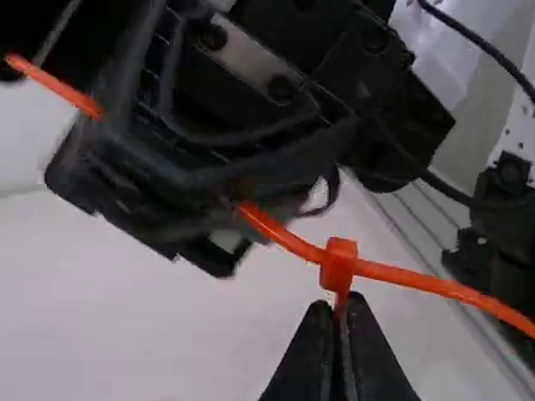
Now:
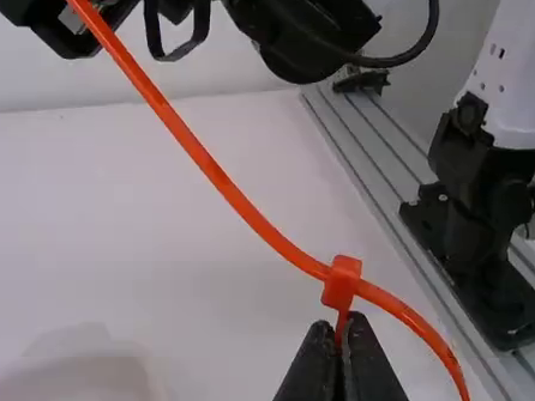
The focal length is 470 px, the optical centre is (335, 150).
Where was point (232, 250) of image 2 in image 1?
[286, 315]
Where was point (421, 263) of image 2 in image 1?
[470, 314]
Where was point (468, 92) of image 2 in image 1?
[504, 151]
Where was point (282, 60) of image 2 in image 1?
moved
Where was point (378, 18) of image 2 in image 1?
moved
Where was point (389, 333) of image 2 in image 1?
[448, 387]
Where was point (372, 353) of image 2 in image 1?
on the gripper
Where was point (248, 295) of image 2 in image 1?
hidden
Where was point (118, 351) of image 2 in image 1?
out of view
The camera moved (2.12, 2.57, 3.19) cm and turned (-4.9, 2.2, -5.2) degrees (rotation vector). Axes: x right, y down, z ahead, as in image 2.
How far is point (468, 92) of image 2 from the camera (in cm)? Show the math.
In image 1: (504, 151)
Lens distortion: small
With the camera's turn undone = (504, 151) rotated by (4.9, -2.2, 5.2) degrees = (485, 125)
Parallax in y = 125 - 92 = 33 px
Pixels from centre = 125 - 150 = -25 px
Depth = (focal length * move down - pixels from centre * move ahead) / parallax = (470 * 2.57 - (-25) * 3.19) / 33 = (1207.9 - (-79.75)) / 33 = 1287.65 / 33 = 39.0 cm
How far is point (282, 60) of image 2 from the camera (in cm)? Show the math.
In image 1: it moved, so can't triangulate
Estimated depth: about 26.2 cm
